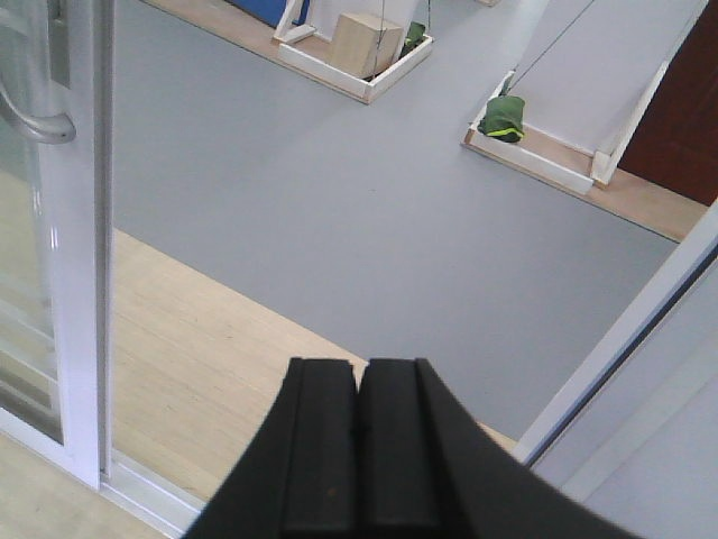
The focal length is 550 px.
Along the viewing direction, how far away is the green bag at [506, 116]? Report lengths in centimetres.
about 271.2 cm
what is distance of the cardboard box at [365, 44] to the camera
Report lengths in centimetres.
about 275.1 cm
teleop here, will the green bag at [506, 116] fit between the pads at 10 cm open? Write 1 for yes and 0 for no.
0
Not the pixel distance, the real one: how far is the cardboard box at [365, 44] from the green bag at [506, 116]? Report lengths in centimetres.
about 77.9 cm
